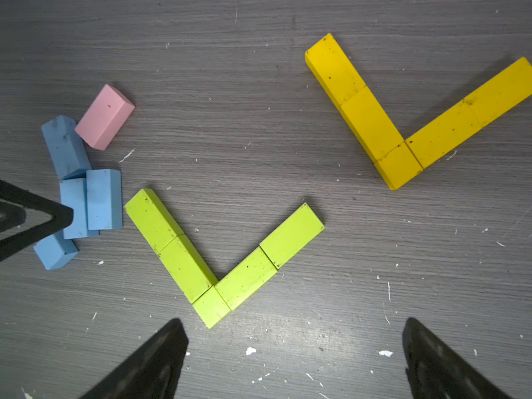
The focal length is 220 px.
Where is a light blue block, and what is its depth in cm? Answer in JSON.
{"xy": [66, 146], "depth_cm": 24.5}
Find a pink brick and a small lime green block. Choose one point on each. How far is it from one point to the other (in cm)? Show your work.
Pink brick: at (103, 119), depth ≈ 24.0 cm
Small lime green block: at (209, 305), depth ≈ 22.4 cm
Offset in the image plane ≈ 21.6 cm
Depth offset = 24.0 - 22.4 = 1.6 cm
Straight-line distance = √(offset in the image plane² + depth offset²) = √(21.6² + 1.6²) = 21.7 cm
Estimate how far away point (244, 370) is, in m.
0.235
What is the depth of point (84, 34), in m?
0.264
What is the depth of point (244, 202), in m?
0.238
